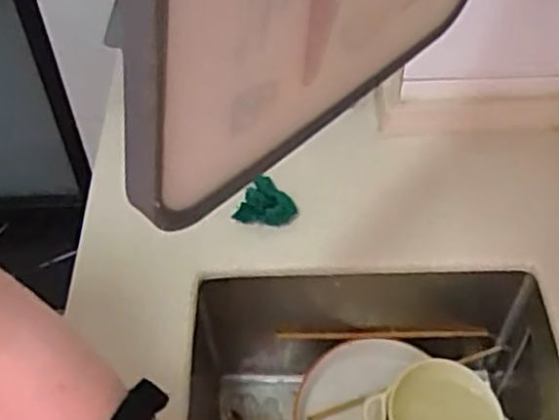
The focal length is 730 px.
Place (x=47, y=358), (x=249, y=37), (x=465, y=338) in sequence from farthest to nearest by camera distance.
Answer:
(x=465, y=338) → (x=47, y=358) → (x=249, y=37)

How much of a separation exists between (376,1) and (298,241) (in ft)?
1.104

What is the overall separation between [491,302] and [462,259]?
85mm

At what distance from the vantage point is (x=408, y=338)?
0.838 m

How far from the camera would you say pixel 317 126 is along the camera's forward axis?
48.9 centimetres

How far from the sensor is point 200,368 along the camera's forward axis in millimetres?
871

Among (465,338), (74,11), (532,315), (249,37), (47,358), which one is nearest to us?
(249,37)

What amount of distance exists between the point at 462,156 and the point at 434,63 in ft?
0.349

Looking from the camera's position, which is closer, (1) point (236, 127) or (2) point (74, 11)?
(1) point (236, 127)

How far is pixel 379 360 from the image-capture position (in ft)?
2.772

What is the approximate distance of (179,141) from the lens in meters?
0.382

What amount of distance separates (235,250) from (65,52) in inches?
20.06

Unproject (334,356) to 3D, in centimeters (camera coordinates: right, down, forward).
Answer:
(6.2, 16.4, 82.6)

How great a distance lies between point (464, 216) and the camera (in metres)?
0.755

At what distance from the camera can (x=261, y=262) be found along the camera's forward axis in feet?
2.383

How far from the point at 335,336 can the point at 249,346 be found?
4.23 inches

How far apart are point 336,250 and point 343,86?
0.908 feet

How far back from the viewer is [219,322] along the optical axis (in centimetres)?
81.7

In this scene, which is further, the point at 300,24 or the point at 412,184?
the point at 412,184

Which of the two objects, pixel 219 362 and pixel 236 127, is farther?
pixel 219 362

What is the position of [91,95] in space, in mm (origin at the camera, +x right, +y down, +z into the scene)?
(-289, -176, 1135)

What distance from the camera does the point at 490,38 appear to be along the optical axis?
77.6cm

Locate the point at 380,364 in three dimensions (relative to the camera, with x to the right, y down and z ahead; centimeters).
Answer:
(11.7, 17.8, 84.5)
